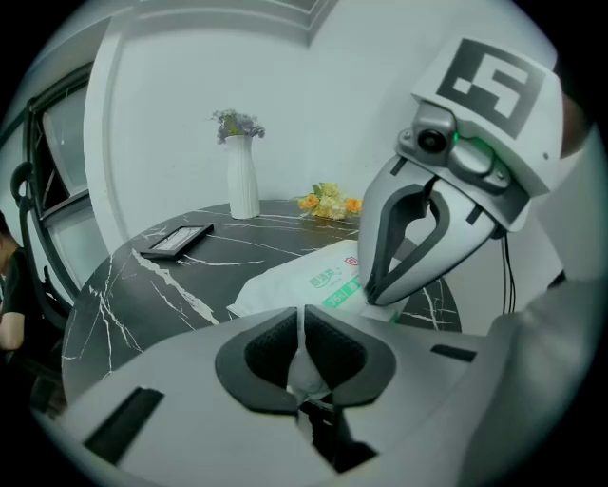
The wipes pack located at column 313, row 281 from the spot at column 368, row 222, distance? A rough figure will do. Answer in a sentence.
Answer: The actual distance between the wipes pack located at column 313, row 281 and the spot at column 368, row 222 is close to 7 cm.
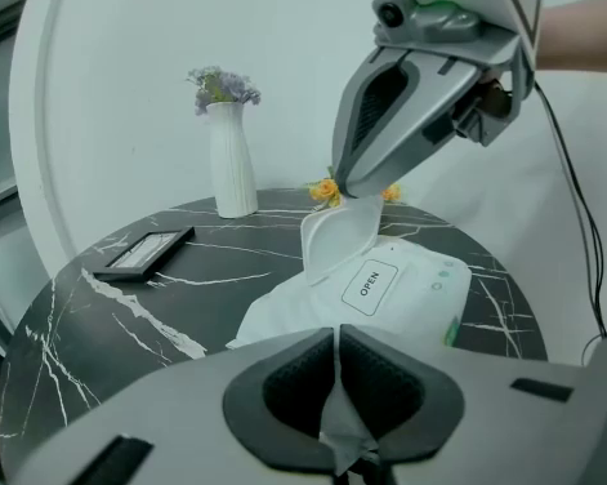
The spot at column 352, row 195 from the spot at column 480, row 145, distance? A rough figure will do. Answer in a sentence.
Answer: The actual distance between the spot at column 352, row 195 and the spot at column 480, row 145 is close to 38 cm.
